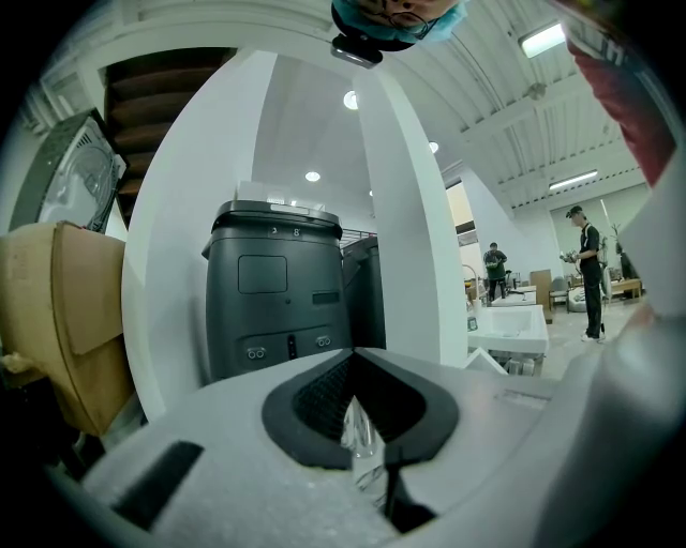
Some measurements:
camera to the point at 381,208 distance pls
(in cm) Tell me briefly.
Estimated at 62.6 cm.
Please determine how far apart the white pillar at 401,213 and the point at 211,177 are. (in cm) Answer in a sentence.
That's roughly 97.9 cm.
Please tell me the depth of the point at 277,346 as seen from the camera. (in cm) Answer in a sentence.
The point at 277,346 sits about 45.9 cm away.
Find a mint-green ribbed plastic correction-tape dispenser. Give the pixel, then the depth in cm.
I don't see a mint-green ribbed plastic correction-tape dispenser.
